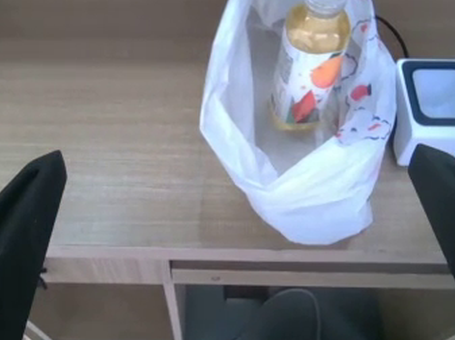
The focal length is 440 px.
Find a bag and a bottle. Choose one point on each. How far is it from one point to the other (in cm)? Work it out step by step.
Bag: pixel (307, 176), depth ≈ 38.3 cm
Bottle: pixel (316, 34), depth ≈ 42.1 cm
Offset in the image plane ≈ 13.8 cm
Depth offset = 42.1 - 38.3 = 3.8 cm
Straight-line distance = √(offset in the image plane² + depth offset²) = √(13.8² + 3.8²) = 14.3 cm
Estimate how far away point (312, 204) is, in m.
0.395
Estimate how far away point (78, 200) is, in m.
0.475
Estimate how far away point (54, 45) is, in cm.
61.5
